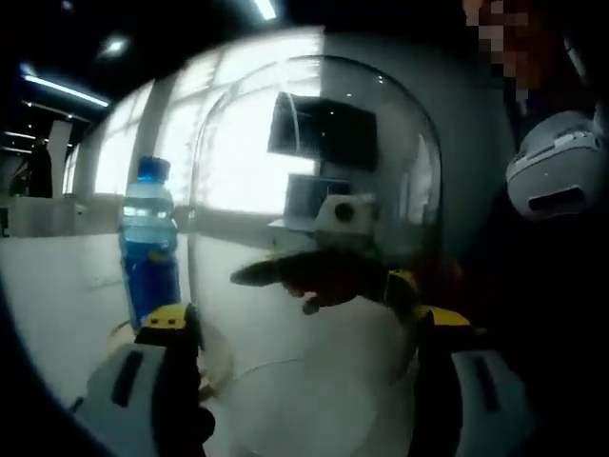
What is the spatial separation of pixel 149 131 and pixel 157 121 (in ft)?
0.56

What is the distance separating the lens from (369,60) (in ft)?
3.60

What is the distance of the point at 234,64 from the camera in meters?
1.40

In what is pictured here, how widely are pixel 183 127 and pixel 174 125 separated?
18.6 cm

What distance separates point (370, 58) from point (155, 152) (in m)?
2.23

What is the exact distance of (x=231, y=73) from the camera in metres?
1.40

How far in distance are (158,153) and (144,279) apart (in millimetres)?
2178

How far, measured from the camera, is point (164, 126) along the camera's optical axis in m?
1.60

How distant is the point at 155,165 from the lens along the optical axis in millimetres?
148

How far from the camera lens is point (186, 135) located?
4.854ft

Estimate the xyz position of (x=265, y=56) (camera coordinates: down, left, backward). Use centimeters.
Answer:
(-148.2, 38.9, -132.6)

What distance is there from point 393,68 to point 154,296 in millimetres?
1669

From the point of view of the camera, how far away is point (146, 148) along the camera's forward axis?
167.7 cm

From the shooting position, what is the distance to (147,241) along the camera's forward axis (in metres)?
0.14

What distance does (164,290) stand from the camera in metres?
0.15

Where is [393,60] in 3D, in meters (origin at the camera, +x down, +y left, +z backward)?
(-1.206, -0.629, -1.043)

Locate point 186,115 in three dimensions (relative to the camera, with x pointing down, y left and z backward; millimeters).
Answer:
(-1046, 1212, -1508)
